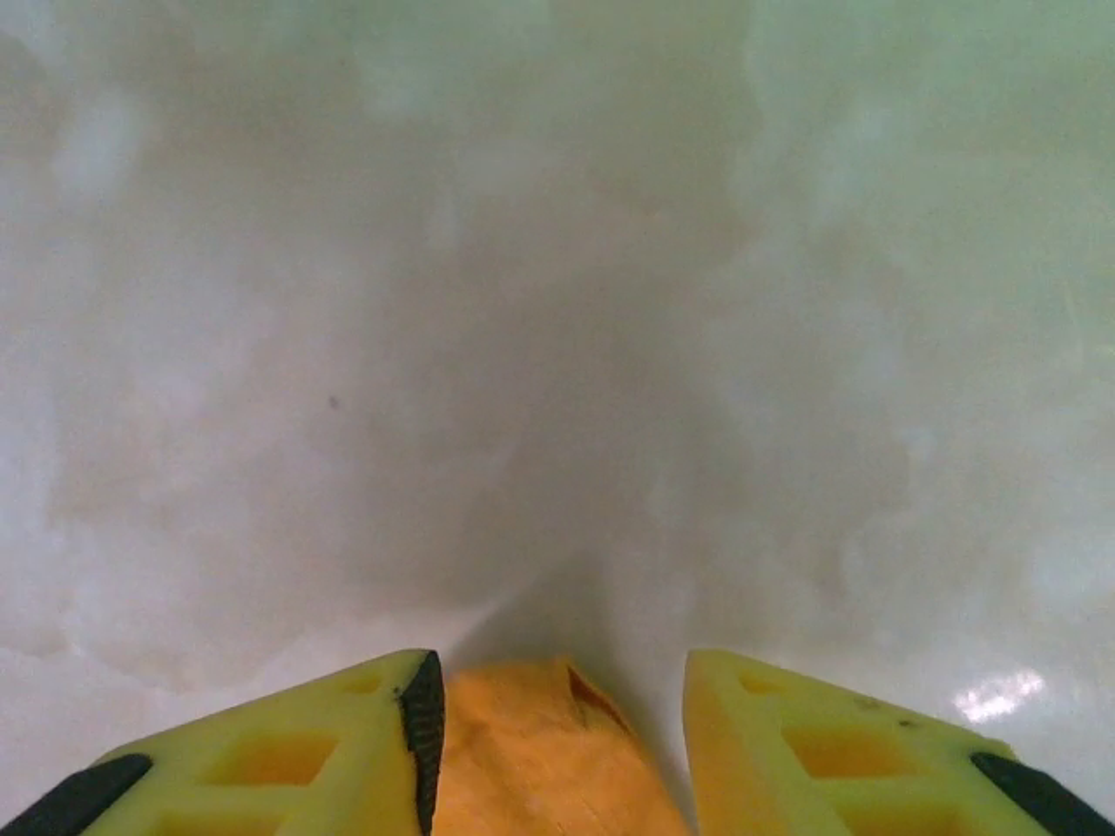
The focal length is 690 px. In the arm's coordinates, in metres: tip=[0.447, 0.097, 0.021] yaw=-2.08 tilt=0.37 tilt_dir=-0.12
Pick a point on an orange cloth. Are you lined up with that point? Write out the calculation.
Orange cloth: pixel (544, 758)
Spot straight below the gripper: (572, 650)
Gap right in the picture ≈ -0.004 m
Gap up in the picture ≈ -0.017 m
Picture right, in the arm's axes = (cos(yaw), sin(yaw)) = (cos(-2.08), sin(-2.08)) = (-0.487, -0.873)
Picture up, in the arm's axes = (-sin(yaw), cos(yaw)) = (0.873, -0.487)
Move = gap right × picture right + gap up × picture up = -0.004 × (-0.487, -0.873) + (-0.017) × (0.873, -0.487) = (-0.013, 0.012) m
New position = tip + move = (0.447, 0.097) + (-0.013, 0.012) = (0.434, 0.109) m
Distance to move = √((-0.013)² + 0.012²) = 0.018 m
Lined up (within 0.02 m)? 0.018 < 0.02, so yes
